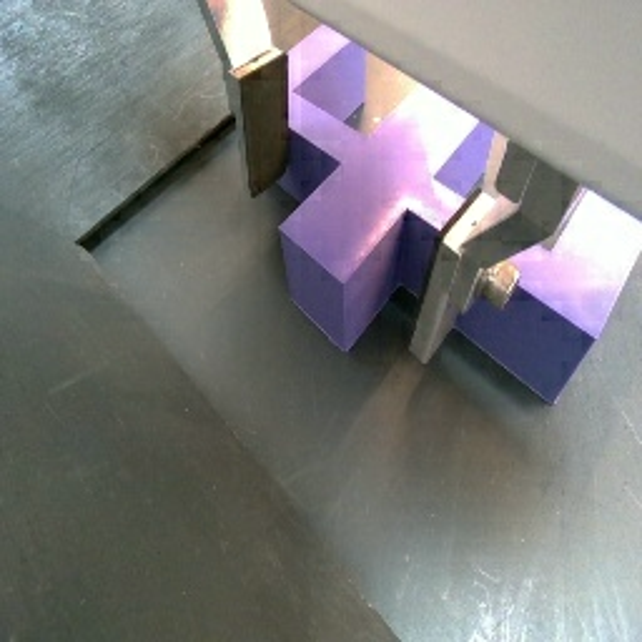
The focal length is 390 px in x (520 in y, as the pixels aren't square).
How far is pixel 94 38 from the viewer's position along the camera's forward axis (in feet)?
0.593

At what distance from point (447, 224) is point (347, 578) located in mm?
84

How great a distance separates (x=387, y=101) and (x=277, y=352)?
0.132 meters

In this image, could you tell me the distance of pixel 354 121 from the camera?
0.689 ft

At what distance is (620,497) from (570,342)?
3.9cm

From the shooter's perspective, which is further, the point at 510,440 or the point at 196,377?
the point at 196,377

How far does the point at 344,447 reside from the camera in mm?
130

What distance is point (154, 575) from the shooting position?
7.7 cm

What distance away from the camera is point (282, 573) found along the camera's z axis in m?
0.094

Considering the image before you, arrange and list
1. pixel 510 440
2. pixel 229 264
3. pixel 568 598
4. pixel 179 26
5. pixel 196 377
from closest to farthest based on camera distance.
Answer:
pixel 568 598 → pixel 510 440 → pixel 196 377 → pixel 229 264 → pixel 179 26

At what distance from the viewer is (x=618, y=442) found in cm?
12.3

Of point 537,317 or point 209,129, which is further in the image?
point 209,129

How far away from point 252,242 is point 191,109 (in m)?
0.069

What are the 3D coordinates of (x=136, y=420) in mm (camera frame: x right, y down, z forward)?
(-49, 20, 108)

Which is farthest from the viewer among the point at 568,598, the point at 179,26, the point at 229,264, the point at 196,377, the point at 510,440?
the point at 179,26

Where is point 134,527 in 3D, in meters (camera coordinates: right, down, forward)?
(-0.038, 0.033, 0.083)

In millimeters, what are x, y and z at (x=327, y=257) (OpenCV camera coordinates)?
(4, -16, 128)

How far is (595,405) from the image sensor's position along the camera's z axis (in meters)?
0.129

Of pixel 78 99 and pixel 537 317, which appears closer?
pixel 537 317

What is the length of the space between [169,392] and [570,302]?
12.3 centimetres

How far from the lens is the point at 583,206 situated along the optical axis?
128 mm

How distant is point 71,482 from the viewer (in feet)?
0.272

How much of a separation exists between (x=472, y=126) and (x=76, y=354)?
152 mm
